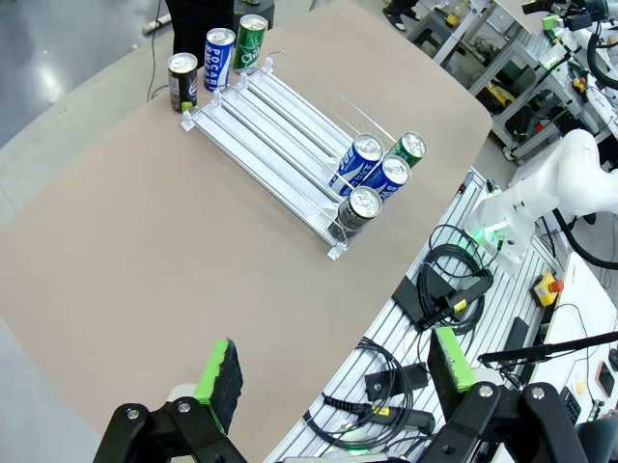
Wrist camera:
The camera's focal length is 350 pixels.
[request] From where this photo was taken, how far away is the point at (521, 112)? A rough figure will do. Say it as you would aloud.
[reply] Two hundred thirteen centimetres.
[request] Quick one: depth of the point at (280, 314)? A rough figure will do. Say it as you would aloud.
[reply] Fifty-five centimetres.
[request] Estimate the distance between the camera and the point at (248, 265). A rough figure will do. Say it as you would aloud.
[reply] Fifty-seven centimetres.
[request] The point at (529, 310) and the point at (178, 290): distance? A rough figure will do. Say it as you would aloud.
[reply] Ninety-six centimetres.
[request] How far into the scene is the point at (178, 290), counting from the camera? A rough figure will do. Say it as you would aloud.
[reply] Fifty-two centimetres.
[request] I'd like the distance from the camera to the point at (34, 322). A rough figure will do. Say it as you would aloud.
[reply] Forty-three centimetres.
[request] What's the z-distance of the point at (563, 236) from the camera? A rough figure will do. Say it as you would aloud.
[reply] Two hundred nine centimetres.
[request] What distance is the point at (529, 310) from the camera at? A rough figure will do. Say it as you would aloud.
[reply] Eighty-nine centimetres.
